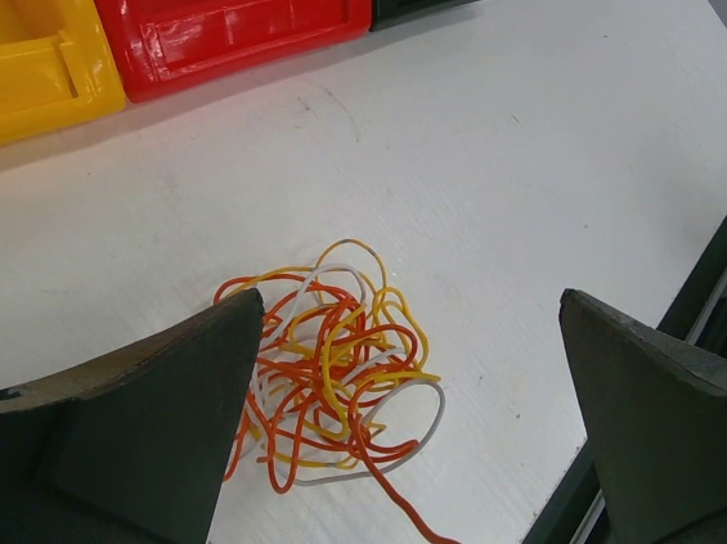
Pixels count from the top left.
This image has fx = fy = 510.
[request] Which side of the frame should the arm head for if it wants to touch the yellow bin seen at (x=58, y=73): right or left?
[reply] Left
[request] To move the red bin seen at (x=173, y=35) off the picture by the shortest route, should it be slid left or right?
[reply] Left
